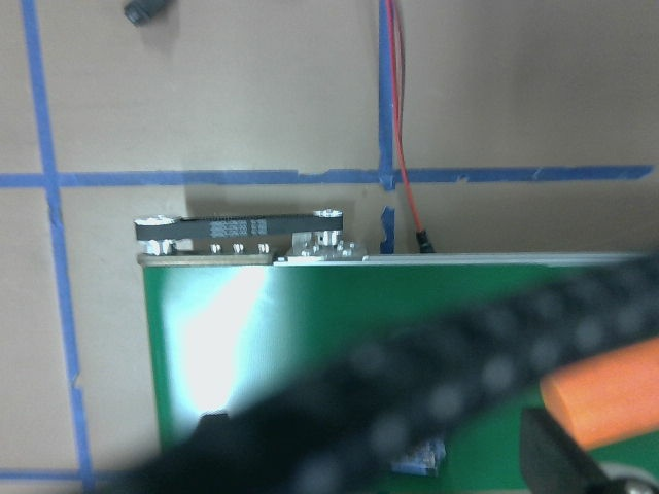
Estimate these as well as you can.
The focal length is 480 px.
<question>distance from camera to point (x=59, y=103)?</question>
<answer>33.2 centimeters.</answer>
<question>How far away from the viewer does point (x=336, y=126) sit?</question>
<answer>33.1 centimeters.</answer>
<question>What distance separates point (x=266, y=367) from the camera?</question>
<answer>28.6 centimeters.</answer>
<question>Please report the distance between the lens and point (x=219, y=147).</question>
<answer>33.6 centimeters.</answer>
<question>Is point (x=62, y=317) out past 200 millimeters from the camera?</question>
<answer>Yes.</answer>
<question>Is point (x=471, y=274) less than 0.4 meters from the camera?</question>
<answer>Yes.</answer>
